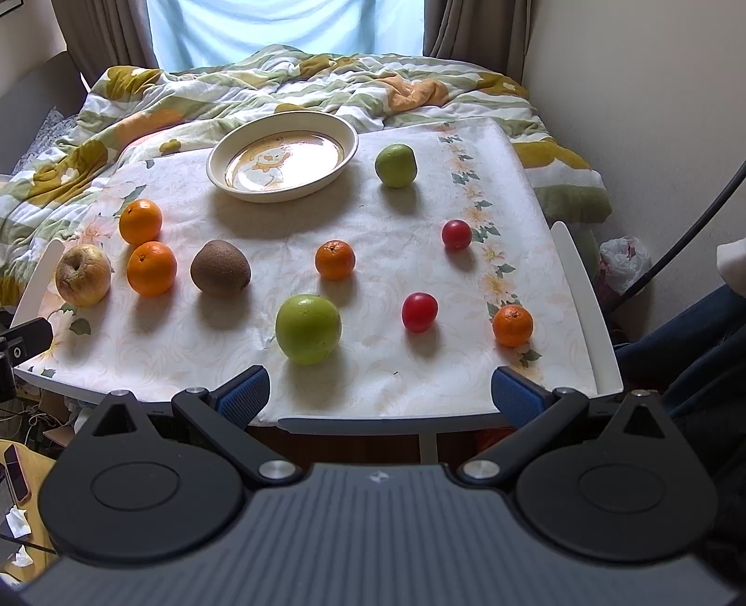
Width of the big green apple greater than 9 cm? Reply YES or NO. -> NO
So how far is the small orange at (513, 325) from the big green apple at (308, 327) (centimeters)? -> Approx. 15.9 cm
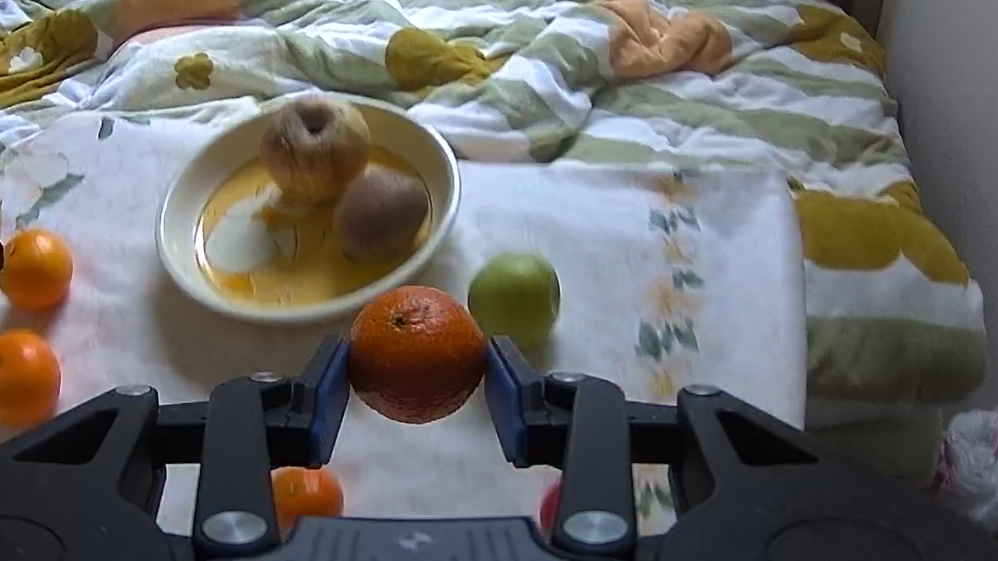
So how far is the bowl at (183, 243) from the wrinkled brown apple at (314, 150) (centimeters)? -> Approx. 10.5 cm
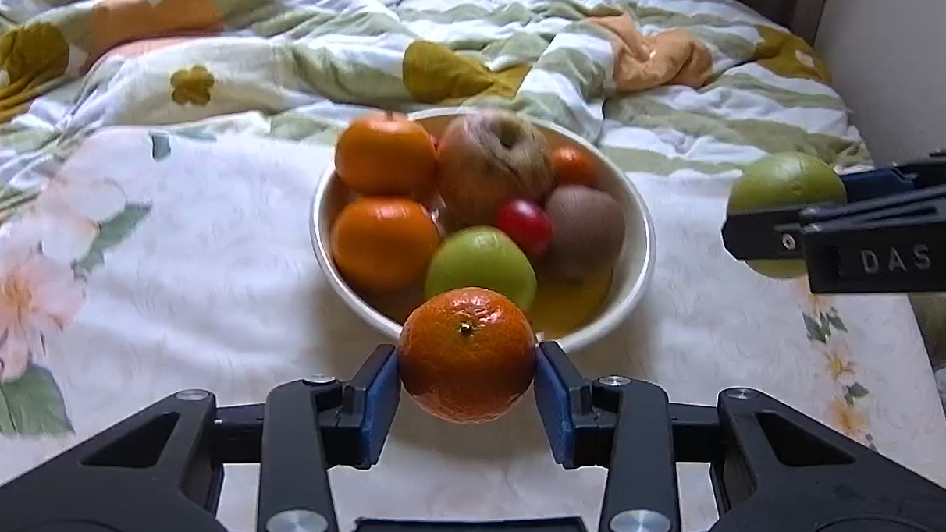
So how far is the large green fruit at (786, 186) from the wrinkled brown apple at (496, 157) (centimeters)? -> Approx. 15.8 cm
